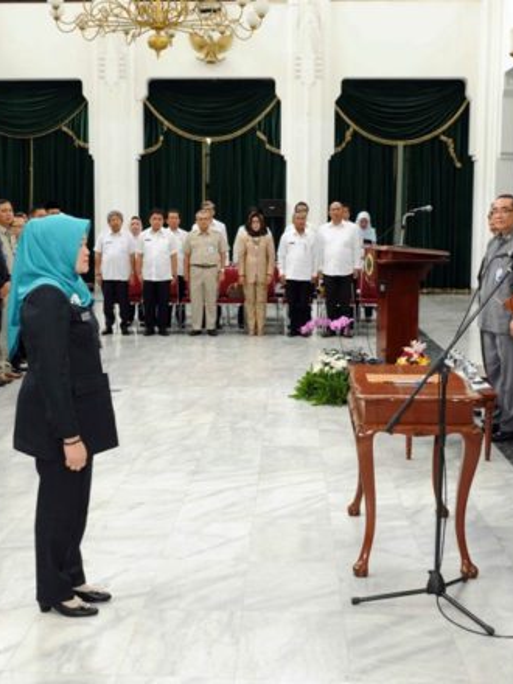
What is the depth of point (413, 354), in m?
6.230
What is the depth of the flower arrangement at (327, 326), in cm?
778.7
